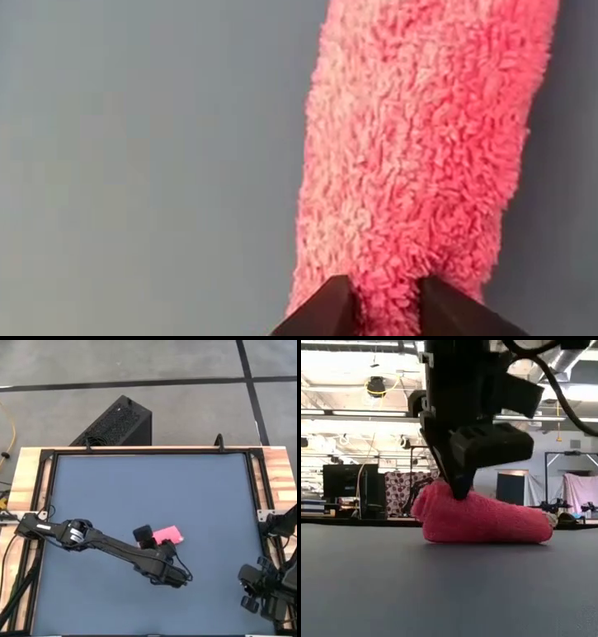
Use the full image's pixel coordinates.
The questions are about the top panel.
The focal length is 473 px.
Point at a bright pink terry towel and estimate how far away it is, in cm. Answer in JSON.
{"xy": [416, 170], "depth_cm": 10.1}
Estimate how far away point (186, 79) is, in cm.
24.8
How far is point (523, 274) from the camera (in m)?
0.156
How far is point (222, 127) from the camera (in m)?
0.236
